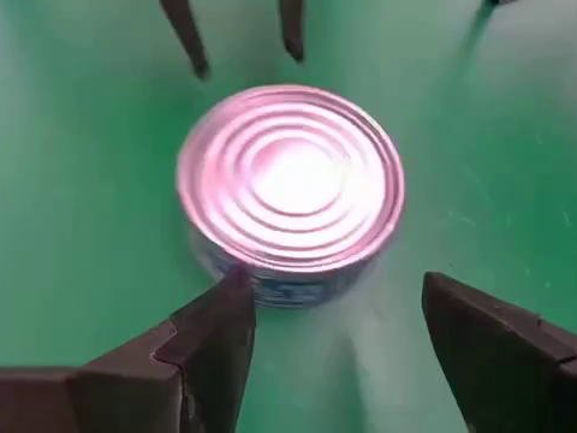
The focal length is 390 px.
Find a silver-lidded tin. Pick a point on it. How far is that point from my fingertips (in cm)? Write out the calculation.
Where the fingertips would meet: at (345, 284), depth ~ 10.9 cm
Silver-lidded tin: at (291, 175), depth ~ 13.4 cm
Forward = object depth - fingertip depth = 13.4 - 10.9 = 2.5 cm
Right of the fingertips ~ -1.6 cm
Down from the fingertips ~ -3.3 cm
Straight-line distance = sqrt(forward**2 + right**2 + down**2) = sqrt(2.5**2 + (-1.6)**2 + (-3.3)**2) = 4.4 cm
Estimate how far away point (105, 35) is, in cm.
21.1
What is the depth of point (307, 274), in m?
0.124
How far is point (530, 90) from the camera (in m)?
0.224
